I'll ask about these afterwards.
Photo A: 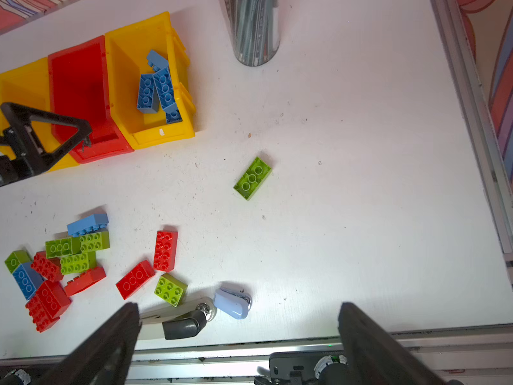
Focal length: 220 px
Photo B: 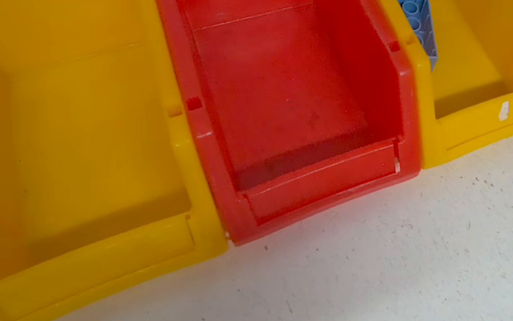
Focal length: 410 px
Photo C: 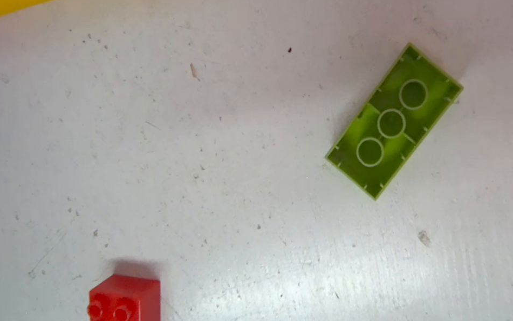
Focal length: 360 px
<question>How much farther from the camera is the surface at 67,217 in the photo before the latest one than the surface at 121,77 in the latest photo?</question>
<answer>2.4 inches</answer>
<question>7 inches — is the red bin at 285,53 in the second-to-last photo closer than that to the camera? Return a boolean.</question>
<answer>false</answer>
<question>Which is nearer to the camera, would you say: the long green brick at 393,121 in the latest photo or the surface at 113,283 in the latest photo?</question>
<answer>the long green brick at 393,121 in the latest photo</answer>
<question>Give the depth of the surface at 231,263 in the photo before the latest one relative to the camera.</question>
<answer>approximately 10.5 inches</answer>
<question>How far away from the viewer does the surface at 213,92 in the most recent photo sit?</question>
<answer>approximately 8.3 inches</answer>
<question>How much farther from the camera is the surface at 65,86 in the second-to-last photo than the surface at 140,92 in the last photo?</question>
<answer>4.0 inches</answer>
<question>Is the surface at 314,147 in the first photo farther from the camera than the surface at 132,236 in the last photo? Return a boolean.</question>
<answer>true</answer>
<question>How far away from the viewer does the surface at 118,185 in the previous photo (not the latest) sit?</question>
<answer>approximately 11.6 inches</answer>
